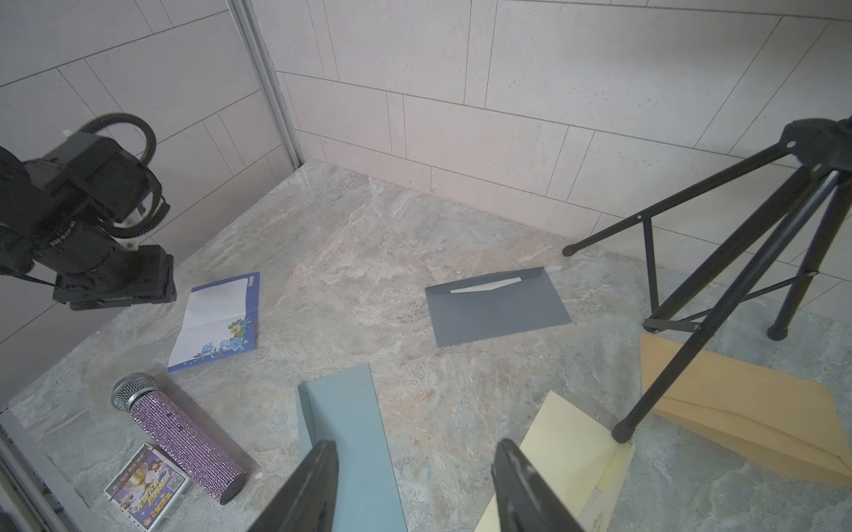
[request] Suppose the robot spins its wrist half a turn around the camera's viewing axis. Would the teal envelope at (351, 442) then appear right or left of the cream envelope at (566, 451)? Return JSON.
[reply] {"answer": "right"}
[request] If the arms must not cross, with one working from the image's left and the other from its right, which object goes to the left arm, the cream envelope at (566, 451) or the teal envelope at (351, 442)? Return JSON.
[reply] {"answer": "the teal envelope"}
